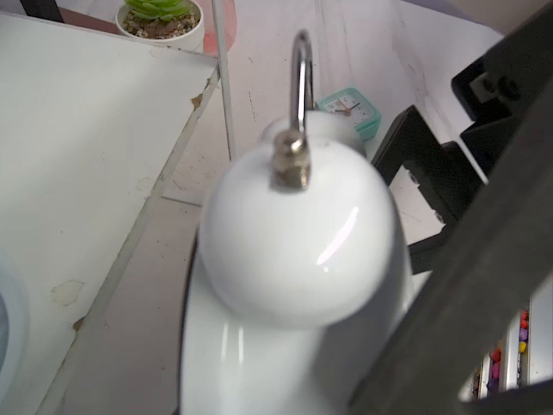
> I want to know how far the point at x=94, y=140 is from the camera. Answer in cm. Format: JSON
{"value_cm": 20.9}
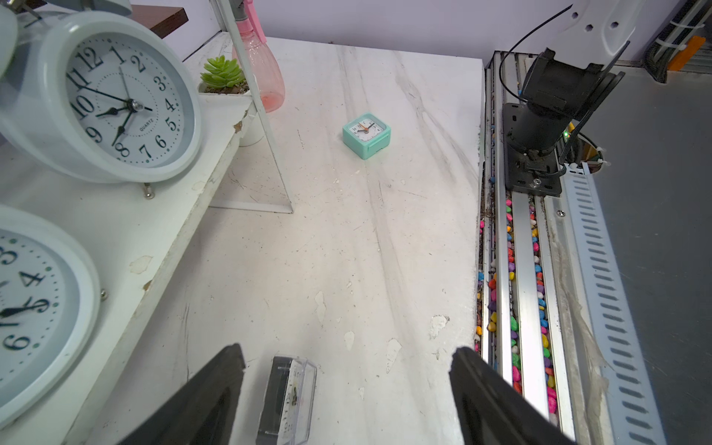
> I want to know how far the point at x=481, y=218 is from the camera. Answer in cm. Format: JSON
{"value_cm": 35.7}
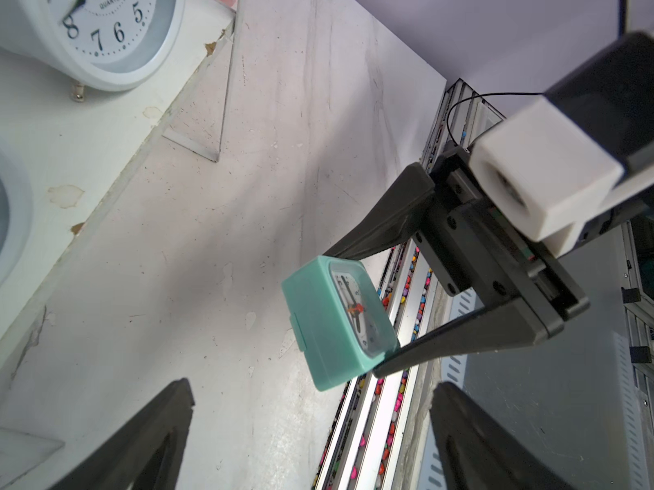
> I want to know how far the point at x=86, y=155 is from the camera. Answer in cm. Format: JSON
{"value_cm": 12.4}
